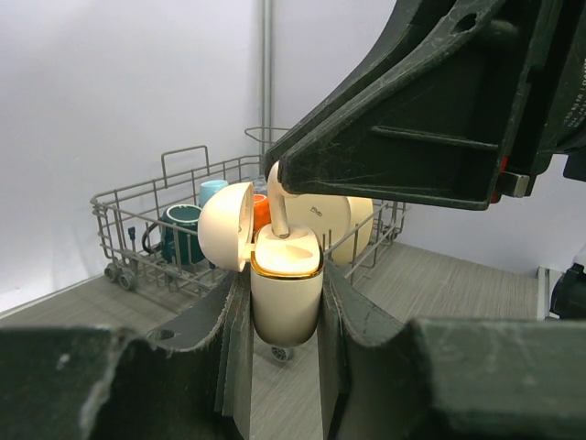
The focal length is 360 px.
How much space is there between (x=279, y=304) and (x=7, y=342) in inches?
2.90

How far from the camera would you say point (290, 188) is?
0.412ft

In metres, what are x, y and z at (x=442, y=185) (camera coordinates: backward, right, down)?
(-0.141, 0.059, -0.014)

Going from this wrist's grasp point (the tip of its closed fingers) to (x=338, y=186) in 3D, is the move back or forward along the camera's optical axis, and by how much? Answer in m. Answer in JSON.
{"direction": "back", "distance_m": 0.020}

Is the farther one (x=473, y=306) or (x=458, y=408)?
(x=473, y=306)

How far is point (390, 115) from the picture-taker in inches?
4.99

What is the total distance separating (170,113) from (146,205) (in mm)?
204

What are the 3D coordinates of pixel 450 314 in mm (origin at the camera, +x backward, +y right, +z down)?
(-598, 261, 155)

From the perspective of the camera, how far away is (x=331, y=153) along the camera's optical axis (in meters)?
0.125

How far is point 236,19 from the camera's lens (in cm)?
85.6

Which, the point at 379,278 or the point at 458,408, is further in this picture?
the point at 379,278

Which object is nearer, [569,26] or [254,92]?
[569,26]

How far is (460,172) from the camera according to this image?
0.461ft

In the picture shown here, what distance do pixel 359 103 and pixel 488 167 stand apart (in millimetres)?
55

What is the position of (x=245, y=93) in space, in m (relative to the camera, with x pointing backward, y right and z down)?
(-0.939, -0.126, -0.335)

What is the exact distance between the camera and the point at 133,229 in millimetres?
662

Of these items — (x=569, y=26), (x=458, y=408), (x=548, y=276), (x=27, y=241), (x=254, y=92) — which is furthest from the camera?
(x=254, y=92)

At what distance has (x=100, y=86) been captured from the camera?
0.634 meters

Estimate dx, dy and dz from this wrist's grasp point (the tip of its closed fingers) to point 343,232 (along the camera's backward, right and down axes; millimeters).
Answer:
(-464, 88, -1)

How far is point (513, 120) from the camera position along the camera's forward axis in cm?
12.7

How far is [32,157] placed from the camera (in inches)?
22.60

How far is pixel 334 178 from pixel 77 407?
0.356 ft

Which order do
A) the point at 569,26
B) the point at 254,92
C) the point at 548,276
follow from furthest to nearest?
the point at 254,92 > the point at 548,276 > the point at 569,26

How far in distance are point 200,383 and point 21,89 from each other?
67.2cm

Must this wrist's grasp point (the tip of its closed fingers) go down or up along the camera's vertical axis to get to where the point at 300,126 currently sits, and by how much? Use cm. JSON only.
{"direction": "up", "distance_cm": 5.6}

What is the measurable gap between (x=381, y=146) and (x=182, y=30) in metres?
0.766

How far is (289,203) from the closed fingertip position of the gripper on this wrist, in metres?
0.518
